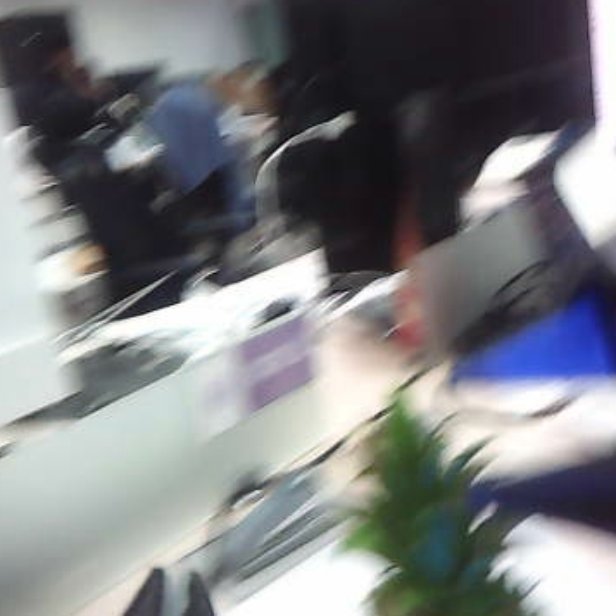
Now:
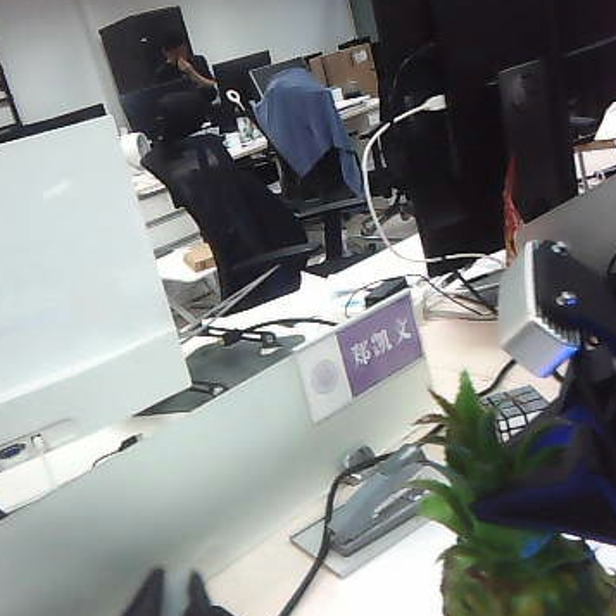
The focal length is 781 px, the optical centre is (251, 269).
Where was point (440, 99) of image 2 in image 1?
[343, 121]
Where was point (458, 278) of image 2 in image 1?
[352, 298]
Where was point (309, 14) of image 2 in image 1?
[200, 37]
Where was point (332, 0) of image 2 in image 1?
[223, 27]
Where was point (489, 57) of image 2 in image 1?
[391, 86]
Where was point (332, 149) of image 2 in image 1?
[218, 168]
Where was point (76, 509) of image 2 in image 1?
out of view
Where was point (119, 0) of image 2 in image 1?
out of view
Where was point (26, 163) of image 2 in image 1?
out of view
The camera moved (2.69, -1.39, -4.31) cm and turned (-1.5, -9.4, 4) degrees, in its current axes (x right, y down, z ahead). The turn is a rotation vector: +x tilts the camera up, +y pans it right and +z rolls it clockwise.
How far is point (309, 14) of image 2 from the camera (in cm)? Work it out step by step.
In image 1: (200, 37)
Lens distortion: small
Without the rotation = (200, 37) rotated by (1.5, 9.4, -4) degrees = (311, 14)
Disparity in x = 311 - 309 = 2 px, too small to triangulate
Estimated depth ≈ 678.4 cm
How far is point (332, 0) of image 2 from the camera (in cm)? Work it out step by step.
In image 1: (223, 27)
Lens distortion: small
Without the rotation = (223, 27) rotated by (1.5, 9.4, -4) degrees = (334, 1)
Disparity in x = 334 - 332 = 2 px, too small to triangulate
Estimated depth ≈ 675.3 cm
